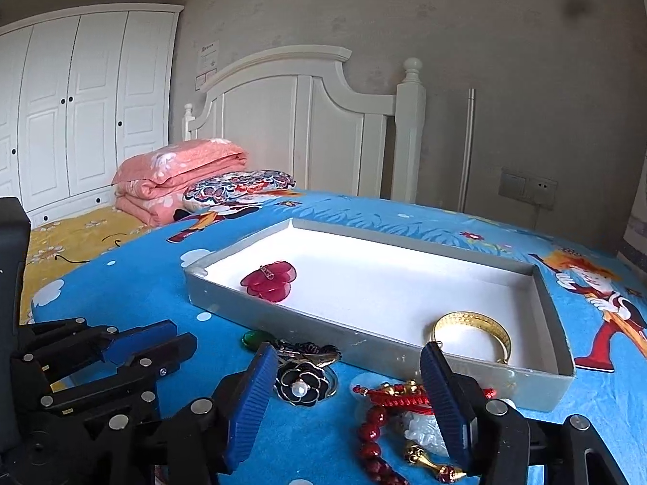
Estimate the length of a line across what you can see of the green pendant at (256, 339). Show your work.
Real size: about 2.2 cm
Opposite edges: (242, 344), (272, 335)
Size in pixels = sqrt((272 - 242)^2 + (344 - 335)^2) = 31 px
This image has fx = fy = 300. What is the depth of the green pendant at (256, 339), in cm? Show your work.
Depth = focal length * real size / size in pixels = 300 * 2.2 / 31 = 21.3 cm
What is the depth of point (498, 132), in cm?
72.4
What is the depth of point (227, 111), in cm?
128.0
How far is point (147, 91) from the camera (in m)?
1.513
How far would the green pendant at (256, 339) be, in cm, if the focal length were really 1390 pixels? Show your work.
Depth = focal length * real size / size in pixels = 1390 * 2.2 / 31 = 98.6 cm
